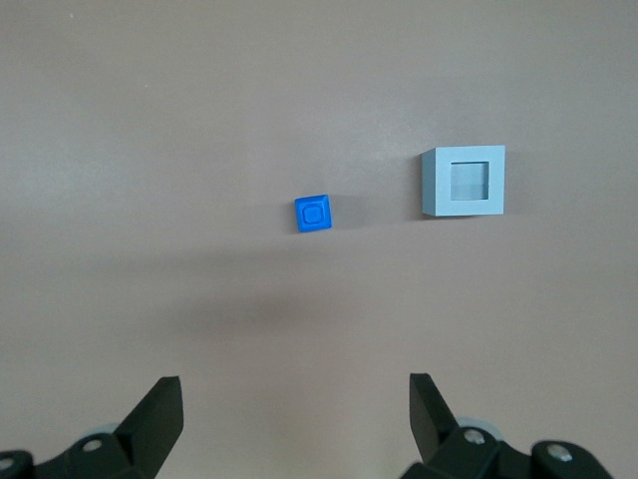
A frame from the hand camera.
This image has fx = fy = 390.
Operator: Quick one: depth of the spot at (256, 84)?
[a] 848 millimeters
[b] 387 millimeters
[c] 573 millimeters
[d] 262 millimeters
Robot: [c]
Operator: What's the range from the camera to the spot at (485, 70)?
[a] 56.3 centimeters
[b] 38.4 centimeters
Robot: [a]
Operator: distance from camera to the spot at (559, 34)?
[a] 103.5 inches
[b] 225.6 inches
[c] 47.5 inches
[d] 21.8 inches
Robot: [d]
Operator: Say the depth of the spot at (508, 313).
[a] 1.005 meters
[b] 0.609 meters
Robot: [b]
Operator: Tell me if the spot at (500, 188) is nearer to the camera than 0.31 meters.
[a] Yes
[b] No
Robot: [b]
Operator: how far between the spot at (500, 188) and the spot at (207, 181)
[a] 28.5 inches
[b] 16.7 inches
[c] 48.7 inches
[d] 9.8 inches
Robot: [b]
